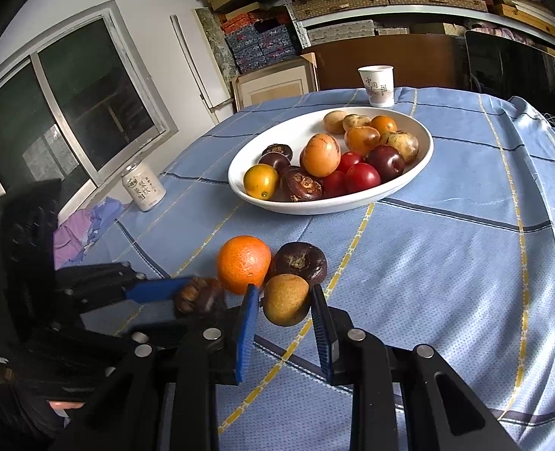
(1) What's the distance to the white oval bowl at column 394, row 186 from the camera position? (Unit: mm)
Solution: about 172 mm
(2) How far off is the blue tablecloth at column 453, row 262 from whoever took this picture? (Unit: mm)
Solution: about 140 mm
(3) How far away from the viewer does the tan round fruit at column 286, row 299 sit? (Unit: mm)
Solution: about 114 mm
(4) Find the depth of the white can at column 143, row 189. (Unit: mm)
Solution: about 374 mm
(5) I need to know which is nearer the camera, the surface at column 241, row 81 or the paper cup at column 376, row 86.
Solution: the paper cup at column 376, row 86
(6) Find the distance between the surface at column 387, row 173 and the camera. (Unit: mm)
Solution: about 194 mm
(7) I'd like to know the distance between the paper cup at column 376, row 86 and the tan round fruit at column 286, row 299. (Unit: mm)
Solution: about 443 mm
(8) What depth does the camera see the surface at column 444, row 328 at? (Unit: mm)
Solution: about 111 mm
